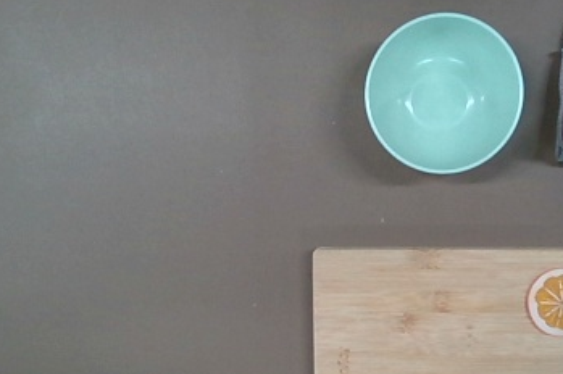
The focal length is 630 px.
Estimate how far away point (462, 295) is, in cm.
53.5
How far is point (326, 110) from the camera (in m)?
0.537
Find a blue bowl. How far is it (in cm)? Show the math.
Position in the image: (442, 78)
Endpoints: (444, 13), (444, 173)
Size in the image = 173 - 13 = 160 px
Real size: about 12.1 cm
Distance = focal length * real size / size in the image = 630 * 12.1 / 160 = 47.6 cm
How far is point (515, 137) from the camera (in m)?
0.531
